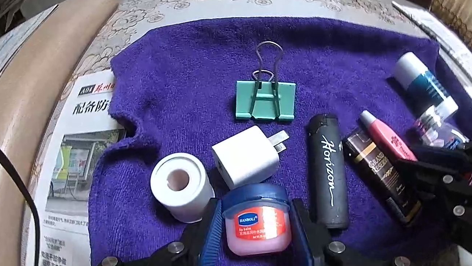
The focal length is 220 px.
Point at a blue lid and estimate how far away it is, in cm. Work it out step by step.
Location: (265, 191)
Edge pixels: (221, 201), (286, 192)
Apparent span = √((286 - 221)² + (201 - 192)²) = 66 px
Actual span ≈ 3.4 cm
Depth = focal length · actual span / apparent span = 220 · 3.4 / 66 = 11.3 cm
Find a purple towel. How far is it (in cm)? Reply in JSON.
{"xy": [176, 76], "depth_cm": 16.4}
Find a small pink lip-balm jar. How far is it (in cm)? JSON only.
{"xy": [255, 211], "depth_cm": 10.7}
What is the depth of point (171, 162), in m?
0.11
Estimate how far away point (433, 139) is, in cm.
13.5
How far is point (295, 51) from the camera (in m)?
0.20
